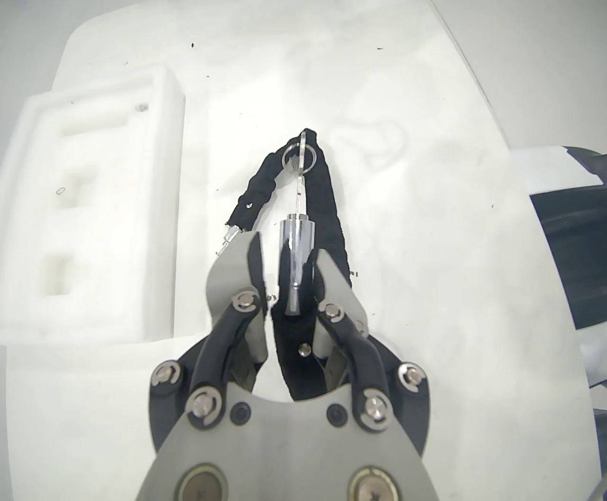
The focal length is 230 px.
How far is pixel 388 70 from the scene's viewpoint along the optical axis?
0.278 metres

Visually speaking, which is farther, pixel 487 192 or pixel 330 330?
pixel 487 192

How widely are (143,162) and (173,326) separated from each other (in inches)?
6.63

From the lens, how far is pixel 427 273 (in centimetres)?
21.6

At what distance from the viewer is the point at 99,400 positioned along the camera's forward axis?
0.204 meters

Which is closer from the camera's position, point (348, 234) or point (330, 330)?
point (330, 330)

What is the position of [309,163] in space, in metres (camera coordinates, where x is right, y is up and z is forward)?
(0.019, 0.091, 0.228)

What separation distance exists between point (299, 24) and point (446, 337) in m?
0.441

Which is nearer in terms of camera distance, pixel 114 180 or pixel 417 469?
pixel 417 469

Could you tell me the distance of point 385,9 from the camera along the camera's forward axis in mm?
306

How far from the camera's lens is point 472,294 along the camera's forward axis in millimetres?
208

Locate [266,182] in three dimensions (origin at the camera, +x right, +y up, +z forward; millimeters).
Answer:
(-24, 74, 234)

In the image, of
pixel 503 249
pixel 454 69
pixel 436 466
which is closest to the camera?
pixel 436 466

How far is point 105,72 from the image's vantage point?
307mm

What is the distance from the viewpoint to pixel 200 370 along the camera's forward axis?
67 mm

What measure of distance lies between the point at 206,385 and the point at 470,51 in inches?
18.29

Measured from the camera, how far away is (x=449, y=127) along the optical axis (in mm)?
252

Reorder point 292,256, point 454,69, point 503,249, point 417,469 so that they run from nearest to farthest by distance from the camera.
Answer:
point 417,469 < point 292,256 < point 503,249 < point 454,69

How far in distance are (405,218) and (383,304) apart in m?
0.091

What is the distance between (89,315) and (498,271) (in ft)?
1.249

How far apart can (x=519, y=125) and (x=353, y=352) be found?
1.180 feet

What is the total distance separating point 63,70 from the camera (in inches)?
12.50

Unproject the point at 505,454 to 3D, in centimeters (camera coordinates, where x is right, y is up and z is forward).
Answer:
(18.8, -17.4, 17.3)
